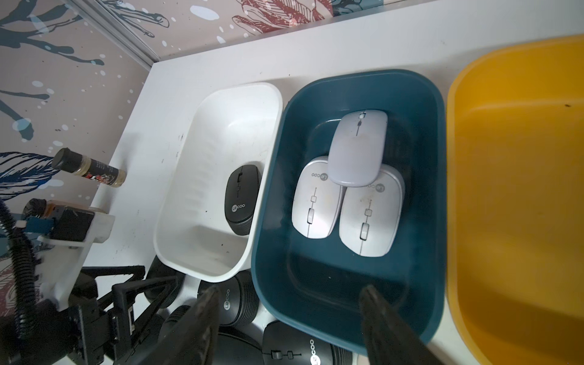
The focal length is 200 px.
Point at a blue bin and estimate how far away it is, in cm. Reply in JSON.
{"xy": [311, 276], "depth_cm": 24.2}
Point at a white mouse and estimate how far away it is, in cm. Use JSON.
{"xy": [372, 203], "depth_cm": 21.5}
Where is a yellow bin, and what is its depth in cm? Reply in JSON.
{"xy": [516, 96], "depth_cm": 20.8}
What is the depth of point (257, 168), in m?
0.305
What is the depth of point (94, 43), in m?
0.513
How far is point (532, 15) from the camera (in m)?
0.239
